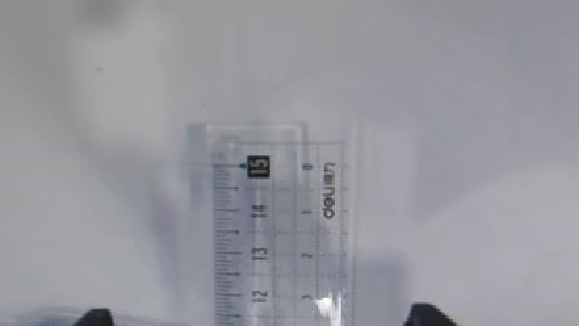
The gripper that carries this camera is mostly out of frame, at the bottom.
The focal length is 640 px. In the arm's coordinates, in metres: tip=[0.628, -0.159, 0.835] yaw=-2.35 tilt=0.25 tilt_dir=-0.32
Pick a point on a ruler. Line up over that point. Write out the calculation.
Ruler: at (281, 293)
Spot straight below the gripper: (265, 272)
Offset right in the picture: about 0.004 m
Offset up in the picture: about -0.005 m
Picture right, in the arm's axes = (cos(yaw), sin(yaw)) = (cos(-2.35), sin(-2.35)) = (-0.703, -0.711)
Picture up, in the arm's axes = (-sin(yaw), cos(yaw)) = (0.711, -0.703)
Move = offset right * picture right + offset up * picture up = 0.004 * (-0.703, -0.711) + (-0.005) * (0.711, -0.703) = (-0.006, 0.001) m
New position = tip + move = (0.628, -0.159) + (-0.006, 0.001) = (0.622, -0.158) m
Distance to move = sqrt((-0.006)^2 + 0.001^2) = 0.006 m
Lined up already (within 0.02 m)? 0.006 < 0.02, so yes
